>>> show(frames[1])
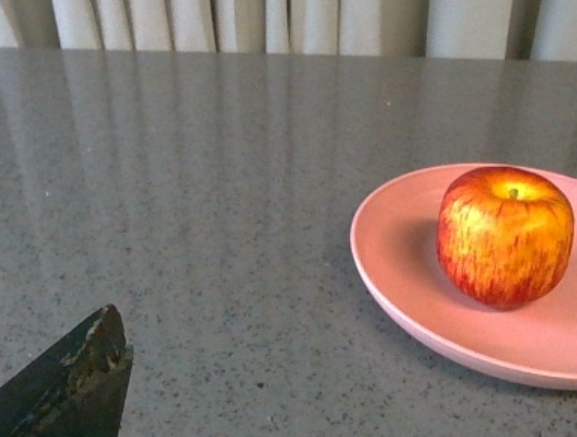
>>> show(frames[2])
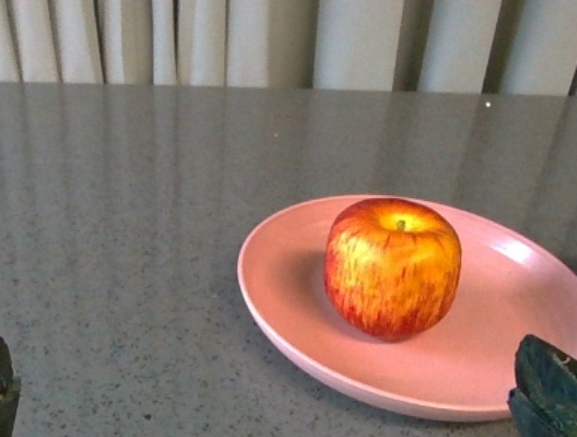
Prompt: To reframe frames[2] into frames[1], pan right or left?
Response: Left

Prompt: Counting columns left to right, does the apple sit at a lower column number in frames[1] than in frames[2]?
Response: No

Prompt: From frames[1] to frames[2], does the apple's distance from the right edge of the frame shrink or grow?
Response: Grow

